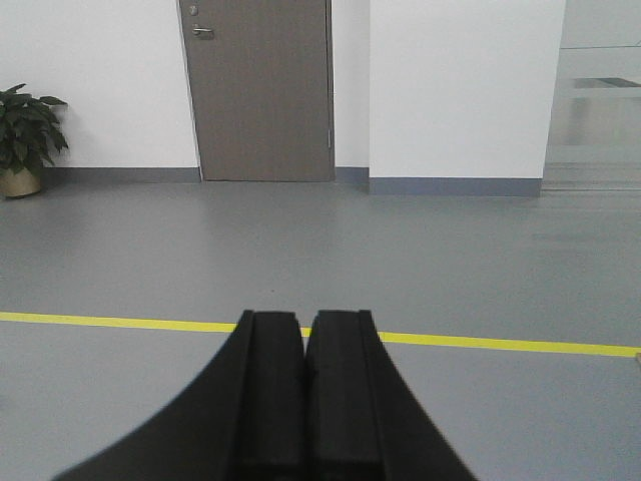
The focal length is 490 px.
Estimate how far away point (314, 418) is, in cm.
9.5
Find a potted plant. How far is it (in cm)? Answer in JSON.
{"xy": [25, 140], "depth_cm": 303.8}
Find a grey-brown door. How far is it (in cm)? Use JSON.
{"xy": [260, 90], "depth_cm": 307.4}
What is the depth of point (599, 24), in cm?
253.8
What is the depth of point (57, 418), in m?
1.36
